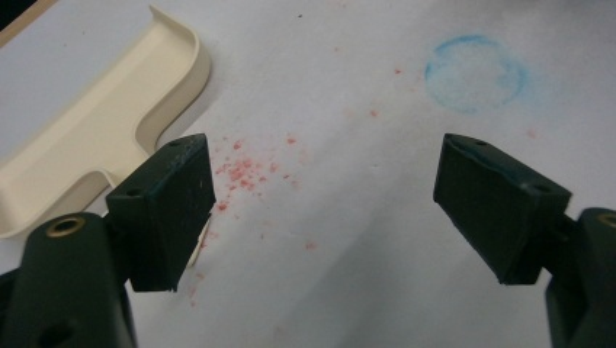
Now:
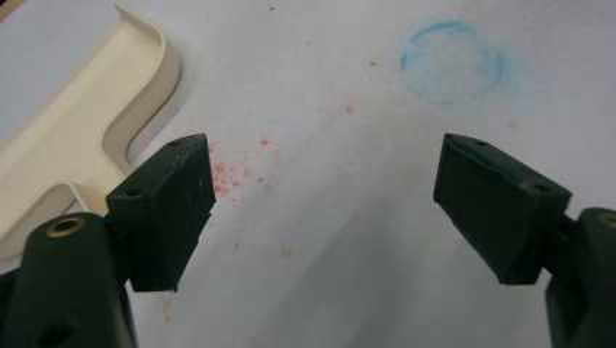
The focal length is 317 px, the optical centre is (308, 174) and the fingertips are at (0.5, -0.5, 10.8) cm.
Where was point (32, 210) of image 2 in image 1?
[67, 195]
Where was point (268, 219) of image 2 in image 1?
[292, 214]
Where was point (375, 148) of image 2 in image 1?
[398, 151]
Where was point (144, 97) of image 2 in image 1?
[177, 93]
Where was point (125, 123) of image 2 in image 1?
[158, 117]
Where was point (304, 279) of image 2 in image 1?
[327, 271]
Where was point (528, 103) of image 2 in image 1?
[547, 114]
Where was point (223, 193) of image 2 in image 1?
[249, 187]
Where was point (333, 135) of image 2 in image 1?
[358, 137]
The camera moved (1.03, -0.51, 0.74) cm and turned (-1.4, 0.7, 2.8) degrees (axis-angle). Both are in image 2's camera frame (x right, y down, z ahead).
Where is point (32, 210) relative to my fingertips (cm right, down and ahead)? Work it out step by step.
Same point in image 1: (67, 195)
Lens distortion: small
With the camera's turn undone = (67, 195) rotated by (1.4, -0.7, -2.8) degrees = (62, 199)
Parallax in x = 62 - 32 = 30 px
Pixels from centre = 62 - 308 = -246 px
Depth = (focal length * move right - pixels from centre * move ahead) / parallax = (317 * 1.03 - (-246) * 0.74) / 30 = (326.51 - (-182.04)) / 30 = 508.55 / 30 = 17.0 cm
Right of the camera ~ -15.0 cm
Down from the camera ~ 2.0 cm
Offset = (right, down, depth) - fingertips = (-15.0, 2.0, 17.0) - (0.5, -0.5, 10.8) = (-15.5, 2.5, 6.2) cm
Between the fingers? no
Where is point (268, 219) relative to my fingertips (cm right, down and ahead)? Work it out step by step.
Same point in image 1: (292, 214)
Lens distortion: small
With the camera's turn undone = (292, 214) rotated by (1.4, -0.7, -2.8) degrees = (290, 207)
Parallax in x = 290 - 268 = 22 px
Pixels from centre = 290 - 308 = -18 px
Depth = (focal length * move right - pixels from centre * move ahead) / parallax = (317 * 1.03 - (-18) * 0.74) / 22 = (326.51 - (-13.32)) / 22 = 339.83 / 22 = 15.4 cm
Right of the camera = (x - centre x) * depth / focal length = (268 - 308) * 15.4 / 317 = -1.9 cm
Down from the camera = (y - centre y) * depth / focal length = (219 - 174) * 15.4 / 317 = 2.2 cm
Offset = (right, down, depth) - fingertips = (-1.9, 2.2, 15.4) - (0.5, -0.5, 10.8) = (-2.4, 2.7, 4.6) cm
Between the fingers? no
